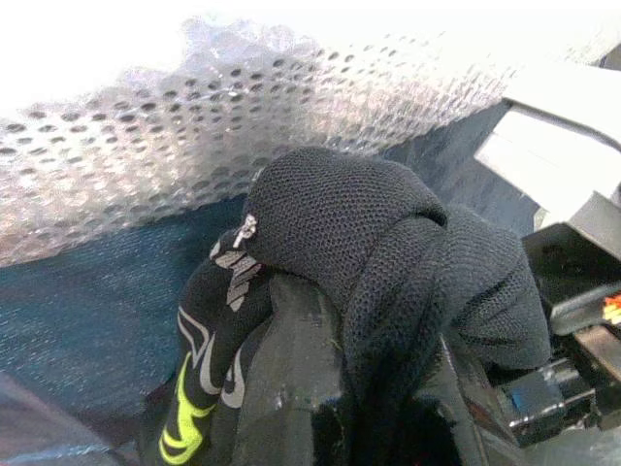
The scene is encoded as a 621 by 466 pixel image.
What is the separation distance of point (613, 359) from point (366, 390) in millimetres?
79

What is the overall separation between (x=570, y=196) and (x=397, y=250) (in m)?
0.048

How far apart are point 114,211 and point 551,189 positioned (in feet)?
0.458

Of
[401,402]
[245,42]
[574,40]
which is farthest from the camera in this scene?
[574,40]

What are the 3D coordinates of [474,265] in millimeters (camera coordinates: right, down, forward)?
(28, 5, 66)

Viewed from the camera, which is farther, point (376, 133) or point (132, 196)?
point (376, 133)

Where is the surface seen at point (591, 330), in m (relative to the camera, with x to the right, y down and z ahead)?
(0.074, 0.025, 0.101)

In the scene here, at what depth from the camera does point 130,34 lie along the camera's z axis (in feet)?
0.321

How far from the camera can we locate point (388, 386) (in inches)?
2.40

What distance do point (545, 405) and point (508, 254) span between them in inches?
2.30

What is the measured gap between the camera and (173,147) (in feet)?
0.442

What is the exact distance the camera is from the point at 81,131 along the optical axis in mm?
114

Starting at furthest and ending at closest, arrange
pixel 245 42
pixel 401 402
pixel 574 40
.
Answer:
pixel 574 40, pixel 245 42, pixel 401 402

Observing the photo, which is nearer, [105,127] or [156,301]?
[105,127]

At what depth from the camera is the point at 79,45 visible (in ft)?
0.308

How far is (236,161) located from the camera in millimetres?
156

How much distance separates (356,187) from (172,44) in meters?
0.071

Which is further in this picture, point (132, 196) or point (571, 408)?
point (132, 196)

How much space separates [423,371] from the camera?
61mm

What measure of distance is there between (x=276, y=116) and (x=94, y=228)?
8.0 centimetres

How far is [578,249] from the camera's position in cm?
9.6

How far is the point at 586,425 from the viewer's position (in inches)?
4.30

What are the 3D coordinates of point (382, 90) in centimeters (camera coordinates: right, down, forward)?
(3.1, -6.1, 16.5)
